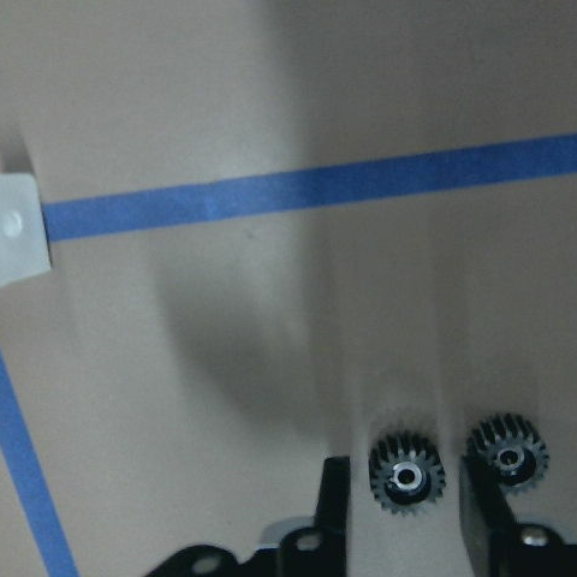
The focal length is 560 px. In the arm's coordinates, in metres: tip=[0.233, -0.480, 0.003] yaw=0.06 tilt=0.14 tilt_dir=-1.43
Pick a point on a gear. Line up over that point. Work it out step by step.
Gear: at (408, 480)
Spot straight below the gripper: (403, 483)
Offset right in the image ~ 0.002 m
Offset up in the image ~ 0.001 m
Image right, in the arm's axes = (cos(yaw), sin(yaw)) = (cos(0.06), sin(0.06)) = (0.998, 0.060)
Image up, in the arm's axes = (-sin(yaw), cos(yaw)) = (-0.060, 0.998)
Move = offset right * image right + offset up * image up = 0.002 * (0.998, 0.060) + 0.001 * (-0.060, 0.998) = (0.002, 0.001) m
Goal = tip + move = (0.233, -0.480) + (0.002, 0.001) = (0.235, -0.479) m
Length of the move = sqrt(0.002**2 + 0.001**2) = 0.002 m
Lined up already (within 0.02 m)? 0.002 < 0.02, so yes
